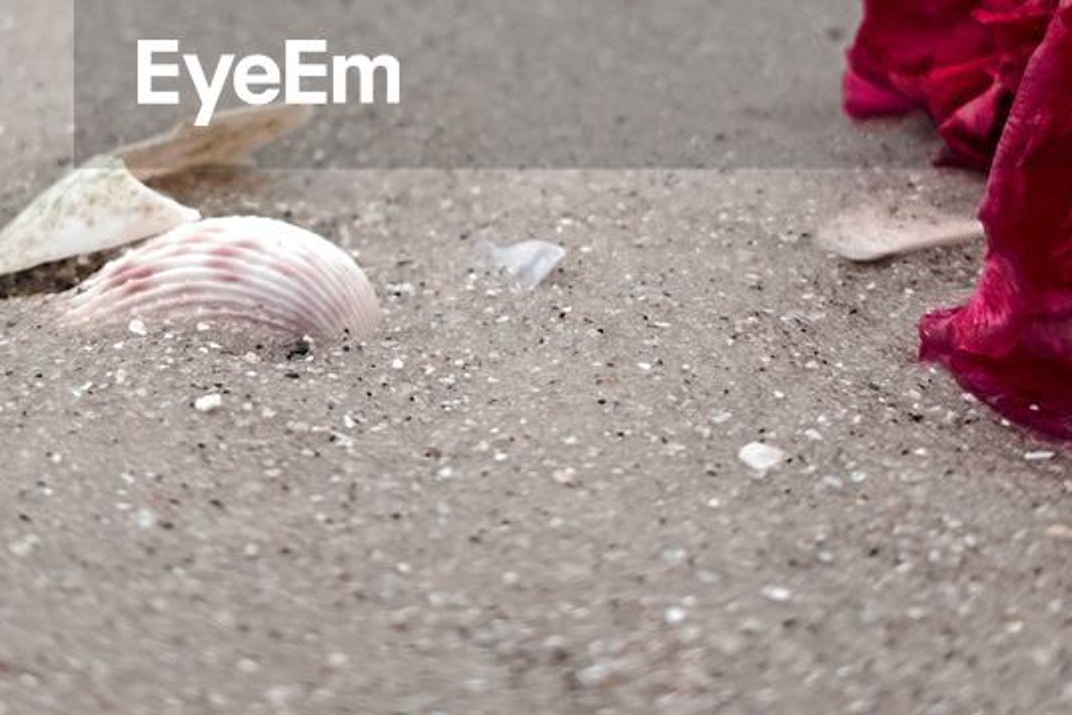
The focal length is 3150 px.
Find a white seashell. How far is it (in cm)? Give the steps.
Location: (230, 286)
Edges: (58, 298), (368, 286)
Size in pixels = sqrt((368 - 58)^2 + (298 - 286)^2) = 310 px
Physical size: about 3.3 cm
Distance = focal length * physical size / size in pixels = 3150 * 3.3 / 310 = 33.5 cm
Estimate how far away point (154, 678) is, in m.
0.276
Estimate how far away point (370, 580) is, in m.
0.290
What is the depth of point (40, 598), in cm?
28.6
